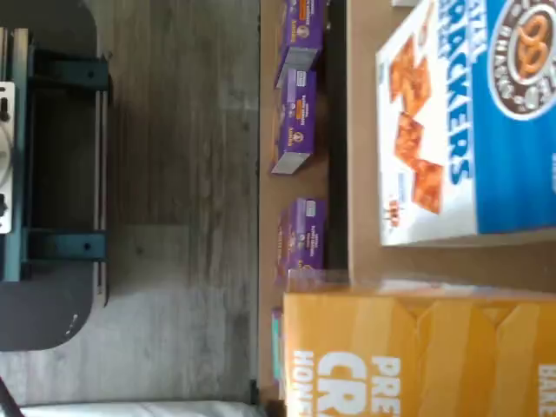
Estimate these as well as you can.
<question>Find the depth of the surface at [3, 327]. (Unit: inches) Tell me briefly.</question>
<answer>The surface at [3, 327] lies at roughly 26.9 inches from the camera.</answer>
<question>Find the depth of the surface at [351, 144]. (Unit: inches) Tell me briefly.</question>
<answer>The surface at [351, 144] lies at roughly 14.7 inches from the camera.</answer>
<question>Find the depth of the surface at [339, 171]. (Unit: inches) Tell me briefly.</question>
<answer>The surface at [339, 171] lies at roughly 15.8 inches from the camera.</answer>
<question>Find the depth of the surface at [29, 43]. (Unit: inches) Tell me briefly.</question>
<answer>The surface at [29, 43] lies at roughly 26.4 inches from the camera.</answer>
